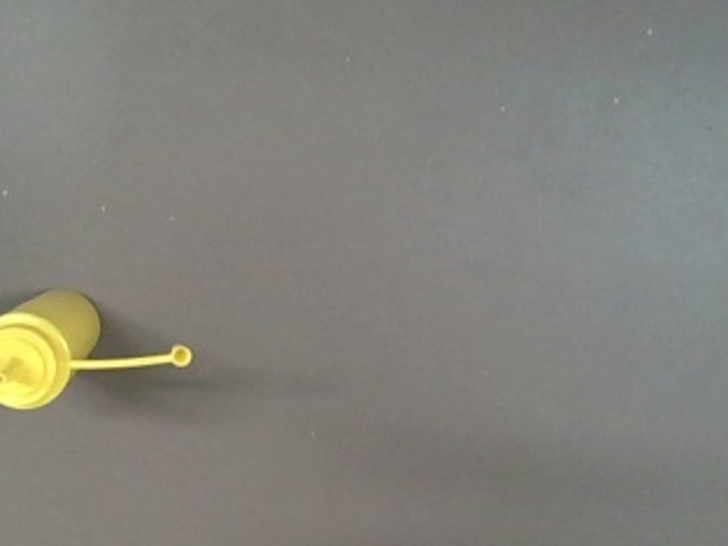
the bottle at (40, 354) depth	40.8 cm
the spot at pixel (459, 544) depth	61.0 cm
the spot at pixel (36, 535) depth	55.8 cm
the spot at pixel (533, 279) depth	60.3 cm
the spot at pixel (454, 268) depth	59.2 cm
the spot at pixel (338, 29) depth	56.7 cm
